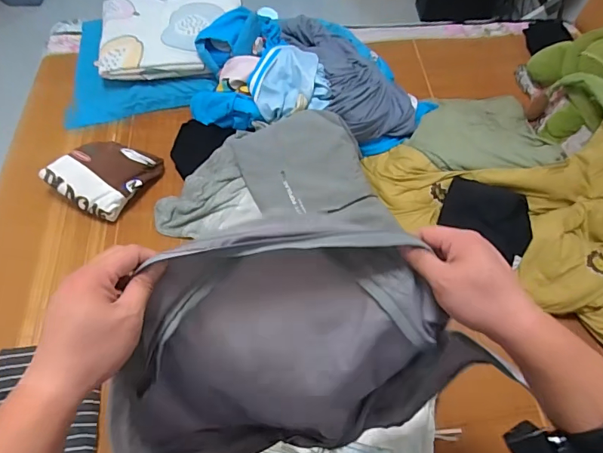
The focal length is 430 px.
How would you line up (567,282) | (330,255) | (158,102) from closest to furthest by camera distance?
(330,255), (567,282), (158,102)

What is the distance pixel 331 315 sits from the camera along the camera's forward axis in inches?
18.10

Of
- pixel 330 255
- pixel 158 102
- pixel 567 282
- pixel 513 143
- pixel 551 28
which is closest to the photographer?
pixel 330 255

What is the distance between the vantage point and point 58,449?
1.069 feet

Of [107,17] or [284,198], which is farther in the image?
[107,17]

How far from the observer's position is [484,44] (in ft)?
5.40

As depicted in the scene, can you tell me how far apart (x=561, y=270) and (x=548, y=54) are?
0.83 m

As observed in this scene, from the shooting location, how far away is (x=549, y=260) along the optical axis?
3.715ft

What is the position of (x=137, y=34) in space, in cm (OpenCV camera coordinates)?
(-53.4, -62.6, 141.3)

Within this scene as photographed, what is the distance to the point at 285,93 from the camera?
129.8 cm

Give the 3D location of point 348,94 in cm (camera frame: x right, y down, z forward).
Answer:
(13.7, -38.4, 126.2)

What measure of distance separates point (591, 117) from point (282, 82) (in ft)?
3.26

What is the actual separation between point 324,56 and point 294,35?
0.21m

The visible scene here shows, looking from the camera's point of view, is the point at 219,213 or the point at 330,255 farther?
the point at 219,213

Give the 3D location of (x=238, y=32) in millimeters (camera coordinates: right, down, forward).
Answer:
(-197, -608, 1361)

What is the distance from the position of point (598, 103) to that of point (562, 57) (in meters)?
0.22

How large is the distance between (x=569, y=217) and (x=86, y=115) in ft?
4.87

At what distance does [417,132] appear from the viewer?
133.2 centimetres

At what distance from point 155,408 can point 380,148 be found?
3.412ft

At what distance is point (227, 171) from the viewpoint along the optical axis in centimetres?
128.7

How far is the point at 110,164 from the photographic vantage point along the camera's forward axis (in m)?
1.24

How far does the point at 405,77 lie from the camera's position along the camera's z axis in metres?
1.70

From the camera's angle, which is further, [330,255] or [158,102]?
[158,102]
